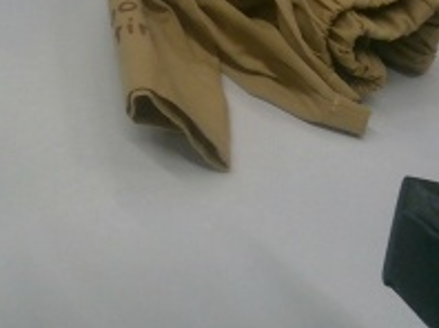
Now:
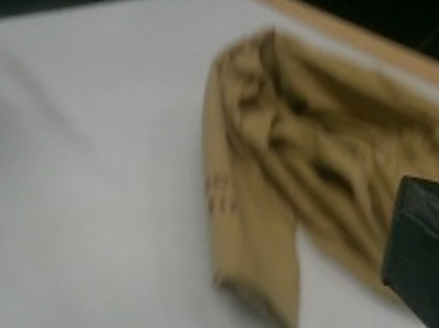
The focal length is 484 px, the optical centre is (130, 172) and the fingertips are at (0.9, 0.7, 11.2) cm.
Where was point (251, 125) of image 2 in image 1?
out of view
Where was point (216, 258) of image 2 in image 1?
[125, 77]
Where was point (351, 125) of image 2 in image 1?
out of view
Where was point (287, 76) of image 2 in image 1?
out of view
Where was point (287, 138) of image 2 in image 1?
out of view
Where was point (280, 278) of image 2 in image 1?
[205, 108]
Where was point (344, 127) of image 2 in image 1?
out of view
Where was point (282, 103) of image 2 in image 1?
out of view
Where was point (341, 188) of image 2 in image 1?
[265, 20]
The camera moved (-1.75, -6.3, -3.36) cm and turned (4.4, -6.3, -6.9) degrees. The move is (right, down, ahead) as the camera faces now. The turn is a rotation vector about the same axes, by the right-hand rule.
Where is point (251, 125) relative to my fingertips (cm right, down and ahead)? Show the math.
In image 1: out of view, so can't triangulate
Depth by eye ≈ 32.4 cm
Right of the camera = (x - centre x) * depth / focal length = (251 - 130) * 32.4 / 484 = 8.1 cm
Down from the camera = (y - centre y) * depth / focal length = (125 - 172) * 32.4 / 484 = -3.1 cm
Offset = (right, down, depth) - fingertips = (8.1, -3.1, 32.4) - (0.9, 0.7, 11.2) = (7.2, -3.8, 21.2) cm
If I closed now, would that point be between the fingertips? no
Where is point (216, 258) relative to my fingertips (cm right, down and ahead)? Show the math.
In image 1: (125, 77)
Lens distortion: small
Corrected for the turn = (125, 77) rotated by (-4.4, 6.3, 6.9) degrees = (187, 118)
Shift in y = 118 - 258 = -140 px
Pixels from centre = 118 - 172 = -54 px
Depth = (focal length * move down - pixels from centre * move ahead) / shift = (484 * (-6.3) - (-54) * (-3.36)) / (-140) = (-3049.2 - 181.44) / (-140) = -3230.64 / (-140) = 23.1 cm
Right of the camera = (x - centre x) * depth / focal length = (216 - 130) * 23.1 / 484 = 4.1 cm
Down from the camera = (y - centre y) * depth / focal length = (258 - 172) * 23.1 / 484 = 4.1 cm
Offset = (right, down, depth) - fingertips = (4.1, 4.1, 23.1) - (0.9, 0.7, 11.2) = (3.2, 3.4, 11.9) cm
If I closed now, would that point be between the fingertips? no
